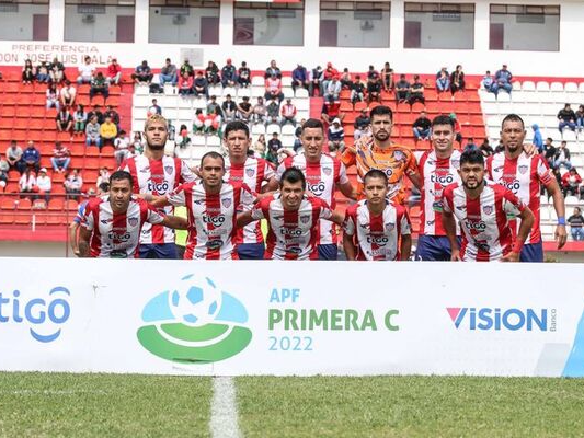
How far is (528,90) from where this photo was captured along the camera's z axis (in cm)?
3694

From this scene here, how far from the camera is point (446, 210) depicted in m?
12.2

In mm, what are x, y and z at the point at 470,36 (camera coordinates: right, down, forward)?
(5609, -5730, 39697)

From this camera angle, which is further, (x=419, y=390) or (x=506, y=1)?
(x=506, y=1)

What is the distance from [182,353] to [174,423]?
2858 millimetres

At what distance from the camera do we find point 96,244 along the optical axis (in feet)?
39.8

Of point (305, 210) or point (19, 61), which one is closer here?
point (305, 210)

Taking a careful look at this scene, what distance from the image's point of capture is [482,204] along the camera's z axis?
1193cm

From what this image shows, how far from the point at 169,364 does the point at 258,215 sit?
6.25 ft

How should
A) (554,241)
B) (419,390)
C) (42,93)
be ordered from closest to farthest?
(419,390), (554,241), (42,93)

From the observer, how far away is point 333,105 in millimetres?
34402

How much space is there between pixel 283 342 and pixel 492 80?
2742 centimetres

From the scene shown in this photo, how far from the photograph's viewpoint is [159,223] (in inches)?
475

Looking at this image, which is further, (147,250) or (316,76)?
(316,76)

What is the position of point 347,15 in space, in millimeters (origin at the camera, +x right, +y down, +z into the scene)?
(1743, -6338, 39431)

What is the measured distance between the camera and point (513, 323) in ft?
35.5

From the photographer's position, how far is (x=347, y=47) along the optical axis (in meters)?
39.3

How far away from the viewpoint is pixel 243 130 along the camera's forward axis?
12.6 metres

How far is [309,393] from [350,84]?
27.0 metres

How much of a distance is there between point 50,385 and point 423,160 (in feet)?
17.0

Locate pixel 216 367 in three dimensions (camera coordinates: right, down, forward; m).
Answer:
(-0.64, 1.25, 10.65)

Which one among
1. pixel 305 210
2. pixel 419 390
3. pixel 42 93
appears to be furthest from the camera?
pixel 42 93

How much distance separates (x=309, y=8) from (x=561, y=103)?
8469mm
